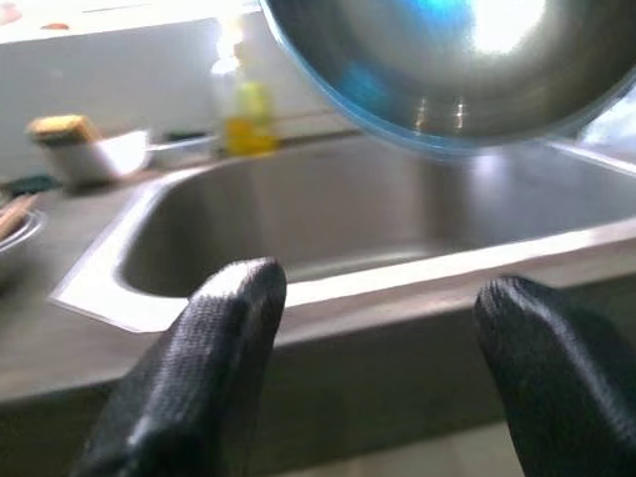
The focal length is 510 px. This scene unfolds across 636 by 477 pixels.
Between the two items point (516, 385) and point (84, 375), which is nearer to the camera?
point (516, 385)

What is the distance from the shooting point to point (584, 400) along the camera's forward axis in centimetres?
6.2

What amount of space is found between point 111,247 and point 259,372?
37.3 cm

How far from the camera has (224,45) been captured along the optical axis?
0.721 metres

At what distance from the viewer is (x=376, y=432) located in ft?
0.836

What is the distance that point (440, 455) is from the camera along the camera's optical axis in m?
0.288

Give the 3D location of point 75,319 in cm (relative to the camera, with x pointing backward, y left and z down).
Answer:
(-30.0, 13.9, 4.6)

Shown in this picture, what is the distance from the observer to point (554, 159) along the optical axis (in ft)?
1.790

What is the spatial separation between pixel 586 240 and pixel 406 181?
1.457 ft

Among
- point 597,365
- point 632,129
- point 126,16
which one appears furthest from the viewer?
point 126,16

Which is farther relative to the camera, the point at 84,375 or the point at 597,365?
the point at 84,375

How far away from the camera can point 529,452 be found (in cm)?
8.0

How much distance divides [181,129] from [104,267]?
419 mm

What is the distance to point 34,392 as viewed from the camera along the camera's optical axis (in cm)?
23.7

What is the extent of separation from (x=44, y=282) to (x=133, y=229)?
0.360 ft

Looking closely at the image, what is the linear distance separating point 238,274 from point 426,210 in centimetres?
66.6

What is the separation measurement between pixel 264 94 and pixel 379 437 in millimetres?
532

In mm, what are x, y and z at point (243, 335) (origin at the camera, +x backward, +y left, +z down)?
(-71, 10, 13)

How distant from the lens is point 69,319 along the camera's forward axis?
0.987 ft

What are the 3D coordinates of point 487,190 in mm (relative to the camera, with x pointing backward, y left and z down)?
(-658, -224, -63)

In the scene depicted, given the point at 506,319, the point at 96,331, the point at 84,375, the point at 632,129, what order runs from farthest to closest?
the point at 632,129 → the point at 96,331 → the point at 84,375 → the point at 506,319

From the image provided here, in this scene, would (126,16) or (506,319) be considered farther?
(126,16)

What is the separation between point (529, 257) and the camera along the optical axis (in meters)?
0.281
